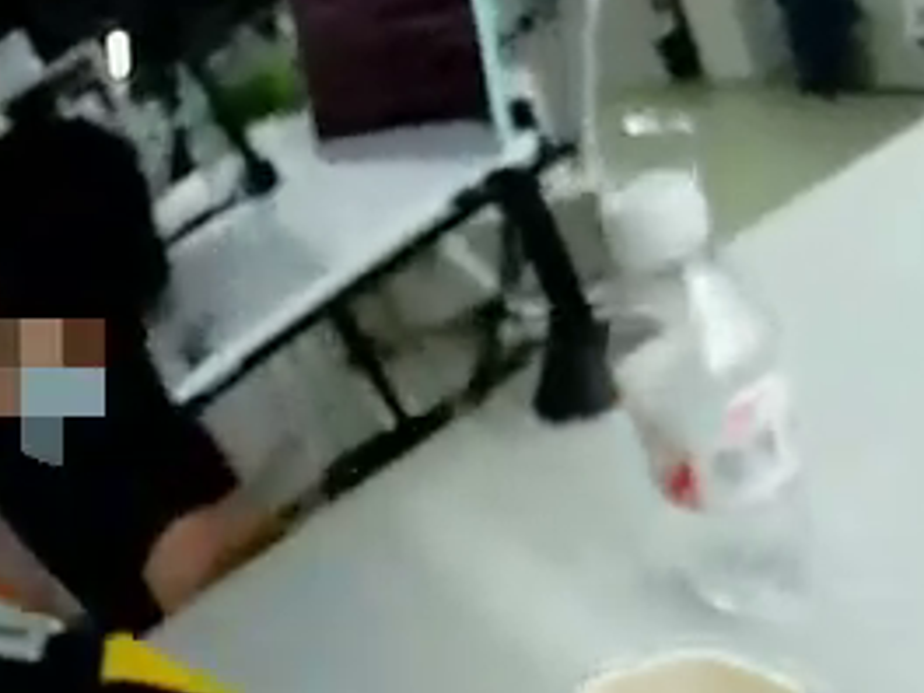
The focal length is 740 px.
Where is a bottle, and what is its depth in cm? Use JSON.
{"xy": [705, 400], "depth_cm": 22.7}
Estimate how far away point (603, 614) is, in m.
0.322
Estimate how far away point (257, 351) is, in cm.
37.2
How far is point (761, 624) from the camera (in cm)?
28.4
